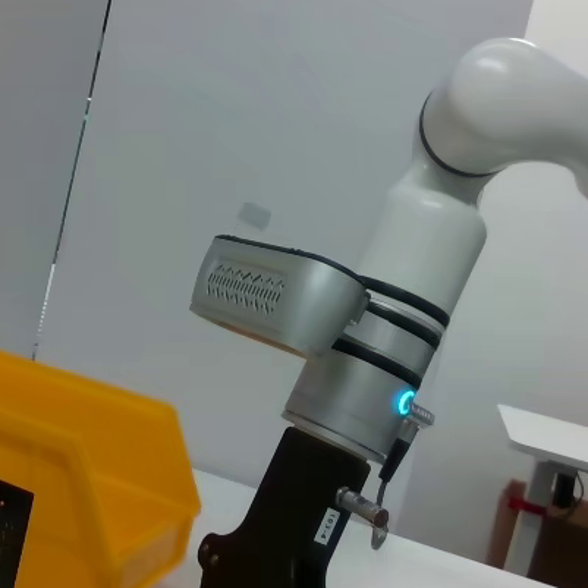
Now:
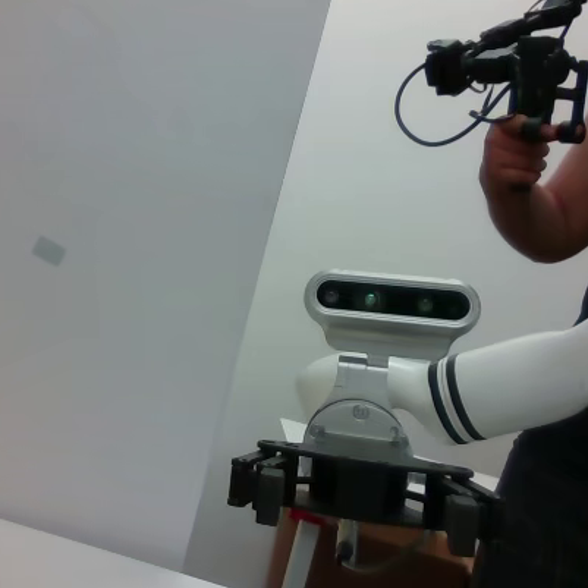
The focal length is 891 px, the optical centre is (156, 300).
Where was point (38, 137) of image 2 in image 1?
[243, 104]
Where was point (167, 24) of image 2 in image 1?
out of view
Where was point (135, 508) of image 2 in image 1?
hidden
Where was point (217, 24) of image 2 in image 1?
out of view
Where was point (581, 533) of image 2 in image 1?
out of view
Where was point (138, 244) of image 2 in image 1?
[343, 205]
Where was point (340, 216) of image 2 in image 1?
[561, 189]
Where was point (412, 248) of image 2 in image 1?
out of view
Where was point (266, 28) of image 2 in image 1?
out of view
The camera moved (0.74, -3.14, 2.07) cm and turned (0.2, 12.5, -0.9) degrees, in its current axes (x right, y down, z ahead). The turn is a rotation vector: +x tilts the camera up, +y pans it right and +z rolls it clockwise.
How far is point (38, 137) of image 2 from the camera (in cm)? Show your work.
Match in image 1: (243, 104)
Lens distortion: small
Without the rotation = (243, 104) rotated by (-0.2, -12.5, 0.9) degrees = (51, 107)
Shift in y = 107 - 137 = -30 px
Pixels from centre = 107 - 300 = -193 px
Depth = (focal length · move down - pixels from centre · move ahead) / shift = (891 · (-3.14) - (-193) · 2.07) / (-30) = (-2797.74 - (-399.51)) / (-30) = -2398.23 / (-30) = 79.9 cm
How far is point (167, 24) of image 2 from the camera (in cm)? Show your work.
Match in image 1: out of view, so can't triangulate
Depth ≈ 79.7 cm
